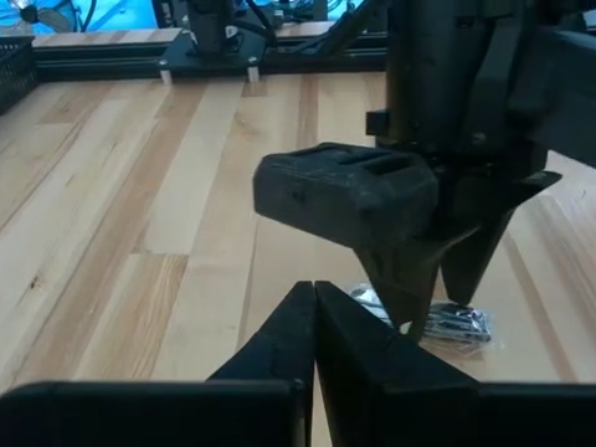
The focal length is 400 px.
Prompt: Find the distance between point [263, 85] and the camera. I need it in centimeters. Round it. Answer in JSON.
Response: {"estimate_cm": 48}

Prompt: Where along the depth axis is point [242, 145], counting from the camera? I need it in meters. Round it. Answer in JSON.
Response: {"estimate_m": 0.38}

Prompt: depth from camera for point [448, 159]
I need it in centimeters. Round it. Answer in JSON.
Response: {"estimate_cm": 16}

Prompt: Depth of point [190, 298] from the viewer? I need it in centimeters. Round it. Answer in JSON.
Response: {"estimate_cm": 25}

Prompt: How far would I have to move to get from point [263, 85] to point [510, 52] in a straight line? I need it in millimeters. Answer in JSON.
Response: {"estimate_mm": 374}

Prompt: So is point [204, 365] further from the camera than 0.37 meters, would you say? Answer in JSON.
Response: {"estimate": false}

